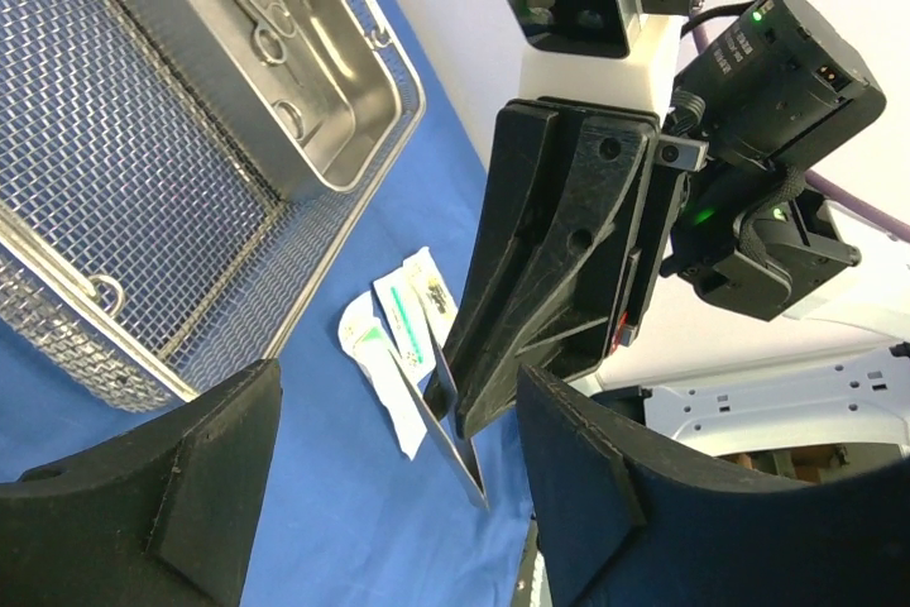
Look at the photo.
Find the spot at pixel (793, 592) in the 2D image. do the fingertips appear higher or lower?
higher
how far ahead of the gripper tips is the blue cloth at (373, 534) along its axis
approximately 3.9 centimetres
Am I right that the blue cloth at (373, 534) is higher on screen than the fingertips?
no
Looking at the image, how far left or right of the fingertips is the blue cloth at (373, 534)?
left: 1.9 centimetres
